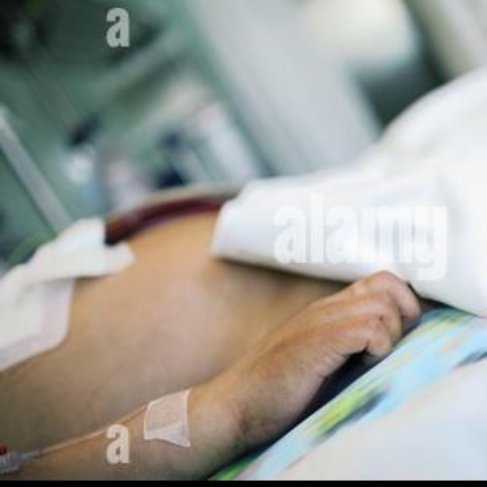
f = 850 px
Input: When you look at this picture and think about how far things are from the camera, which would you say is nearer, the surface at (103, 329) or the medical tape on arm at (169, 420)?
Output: The medical tape on arm at (169, 420).
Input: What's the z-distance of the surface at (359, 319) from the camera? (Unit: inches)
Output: About 18.5 in.
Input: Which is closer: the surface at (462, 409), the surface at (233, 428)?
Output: The surface at (462, 409).
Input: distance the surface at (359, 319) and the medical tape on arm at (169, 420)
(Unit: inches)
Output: About 4.8 in.
